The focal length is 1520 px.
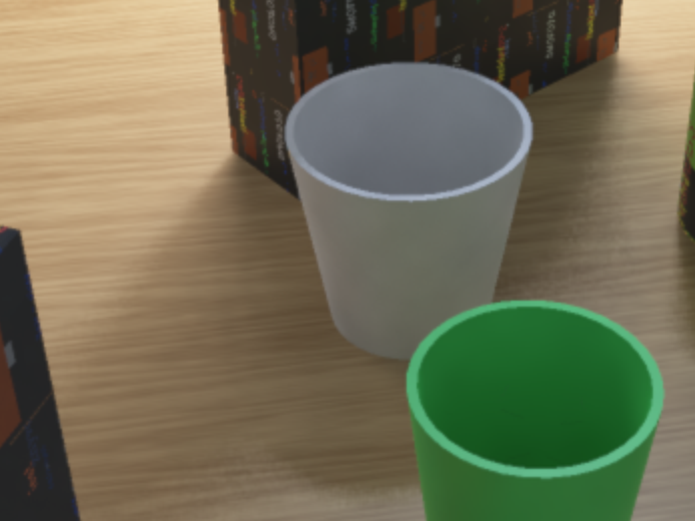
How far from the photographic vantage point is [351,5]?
629mm

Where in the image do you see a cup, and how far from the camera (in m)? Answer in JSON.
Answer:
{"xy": [407, 151], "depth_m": 0.614}

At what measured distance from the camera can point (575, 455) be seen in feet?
1.56

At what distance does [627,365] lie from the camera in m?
0.44

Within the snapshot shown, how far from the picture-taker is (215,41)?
0.79 metres

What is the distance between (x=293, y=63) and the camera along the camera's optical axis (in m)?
0.63

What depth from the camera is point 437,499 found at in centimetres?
42.9

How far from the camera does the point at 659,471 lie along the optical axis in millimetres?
541

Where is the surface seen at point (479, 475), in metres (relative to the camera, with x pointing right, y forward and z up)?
(0.035, 0.404, -0.057)

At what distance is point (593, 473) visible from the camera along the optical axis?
15.75 inches
